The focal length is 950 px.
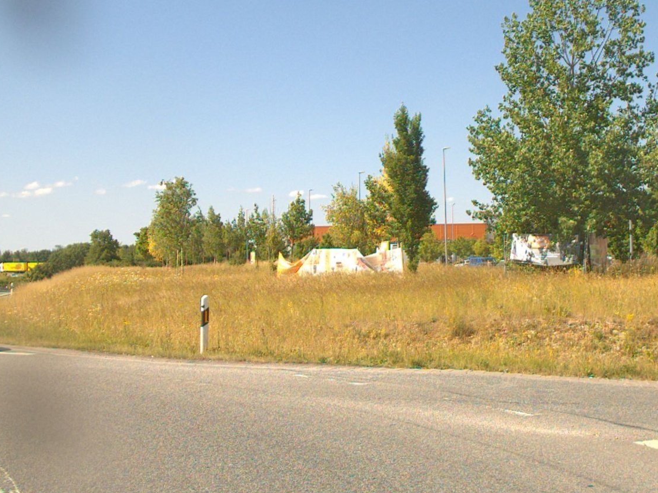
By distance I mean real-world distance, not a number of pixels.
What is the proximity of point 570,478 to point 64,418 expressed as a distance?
504 cm

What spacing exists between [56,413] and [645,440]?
5.71m

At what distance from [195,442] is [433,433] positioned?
2021mm

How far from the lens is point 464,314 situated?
17.5 m

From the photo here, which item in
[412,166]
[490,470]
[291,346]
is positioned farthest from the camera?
[412,166]

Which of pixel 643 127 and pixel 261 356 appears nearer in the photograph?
pixel 261 356

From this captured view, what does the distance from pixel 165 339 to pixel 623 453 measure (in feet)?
39.0

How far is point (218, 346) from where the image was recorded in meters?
15.9

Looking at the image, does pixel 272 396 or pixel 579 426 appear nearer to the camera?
pixel 579 426

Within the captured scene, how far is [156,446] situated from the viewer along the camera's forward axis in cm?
776

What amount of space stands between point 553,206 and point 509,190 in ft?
6.50

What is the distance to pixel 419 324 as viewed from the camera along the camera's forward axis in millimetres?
18069

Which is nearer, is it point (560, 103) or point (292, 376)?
point (292, 376)

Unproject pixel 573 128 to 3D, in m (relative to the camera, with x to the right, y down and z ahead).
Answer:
(7.45, -3.43, 28.66)

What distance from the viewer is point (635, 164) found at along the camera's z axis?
29.9 meters

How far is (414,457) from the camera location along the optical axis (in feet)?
23.5

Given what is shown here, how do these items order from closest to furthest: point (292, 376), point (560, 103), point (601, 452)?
point (601, 452) < point (292, 376) < point (560, 103)

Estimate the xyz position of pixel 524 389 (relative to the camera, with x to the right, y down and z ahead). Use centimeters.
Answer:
(225, 158, 1082)

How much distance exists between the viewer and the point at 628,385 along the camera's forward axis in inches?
451

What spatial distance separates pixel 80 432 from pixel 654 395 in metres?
6.24

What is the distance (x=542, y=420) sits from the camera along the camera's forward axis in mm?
8745

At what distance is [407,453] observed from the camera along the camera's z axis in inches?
289

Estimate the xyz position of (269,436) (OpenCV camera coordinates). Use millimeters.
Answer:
(-511, 1560, 8210)
